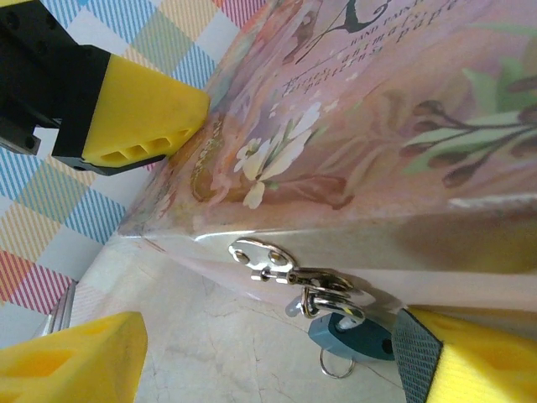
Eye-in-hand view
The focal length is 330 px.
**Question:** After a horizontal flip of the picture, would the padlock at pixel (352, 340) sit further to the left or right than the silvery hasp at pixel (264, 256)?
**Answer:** left

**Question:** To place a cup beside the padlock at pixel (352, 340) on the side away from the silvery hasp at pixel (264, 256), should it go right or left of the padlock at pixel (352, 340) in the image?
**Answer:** right

